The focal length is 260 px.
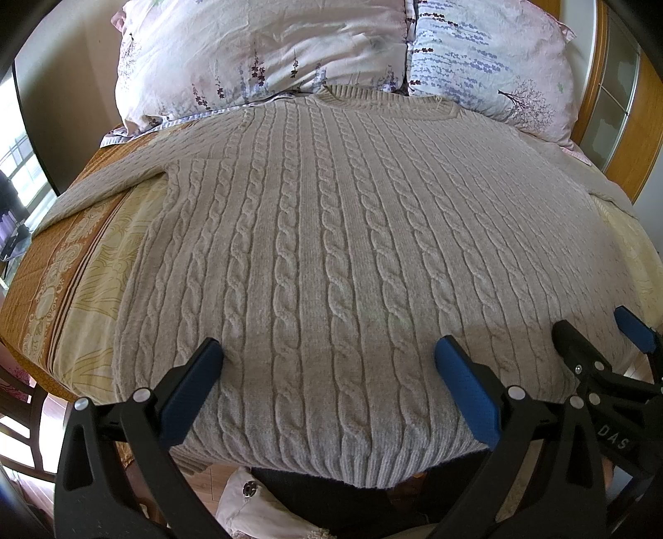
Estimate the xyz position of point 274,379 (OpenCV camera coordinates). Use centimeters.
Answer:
(-2.2, 4.2, 9.1)

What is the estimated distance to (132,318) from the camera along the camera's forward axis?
102 millimetres

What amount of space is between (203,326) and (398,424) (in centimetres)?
9.1

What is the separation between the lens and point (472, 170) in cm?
19.7

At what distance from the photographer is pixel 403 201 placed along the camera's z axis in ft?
0.516

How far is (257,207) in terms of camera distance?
0.497 ft

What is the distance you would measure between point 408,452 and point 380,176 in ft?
0.563

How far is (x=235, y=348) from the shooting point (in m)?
0.098

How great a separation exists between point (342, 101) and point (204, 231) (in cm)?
30.2

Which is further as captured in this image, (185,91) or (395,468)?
(185,91)

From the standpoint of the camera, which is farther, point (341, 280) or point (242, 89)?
point (242, 89)

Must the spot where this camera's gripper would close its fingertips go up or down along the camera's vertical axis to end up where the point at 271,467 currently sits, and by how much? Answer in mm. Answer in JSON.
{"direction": "down", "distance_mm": 44}

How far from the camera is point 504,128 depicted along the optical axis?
11.56 inches

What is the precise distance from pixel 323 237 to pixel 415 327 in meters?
0.066

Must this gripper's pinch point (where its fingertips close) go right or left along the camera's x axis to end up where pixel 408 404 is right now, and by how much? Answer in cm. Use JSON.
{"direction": "right", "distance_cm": 3.0}

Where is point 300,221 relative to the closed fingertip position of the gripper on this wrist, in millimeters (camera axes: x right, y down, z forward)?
(-17, -63, 12)

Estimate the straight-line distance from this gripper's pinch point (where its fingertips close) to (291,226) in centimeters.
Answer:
6.4

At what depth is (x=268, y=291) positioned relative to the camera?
114 millimetres

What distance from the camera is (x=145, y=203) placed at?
0.187m

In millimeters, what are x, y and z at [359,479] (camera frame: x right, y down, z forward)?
(12, 84, 76)

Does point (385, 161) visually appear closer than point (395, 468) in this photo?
No

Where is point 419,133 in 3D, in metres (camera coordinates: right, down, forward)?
(0.101, -0.156, 0.246)

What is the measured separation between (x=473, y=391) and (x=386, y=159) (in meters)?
0.187

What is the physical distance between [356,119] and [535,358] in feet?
0.956

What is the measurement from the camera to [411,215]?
14.8 centimetres

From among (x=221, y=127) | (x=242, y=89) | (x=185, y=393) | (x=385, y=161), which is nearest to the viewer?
(x=185, y=393)

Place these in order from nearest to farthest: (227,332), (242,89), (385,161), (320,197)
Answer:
1. (227,332)
2. (320,197)
3. (385,161)
4. (242,89)
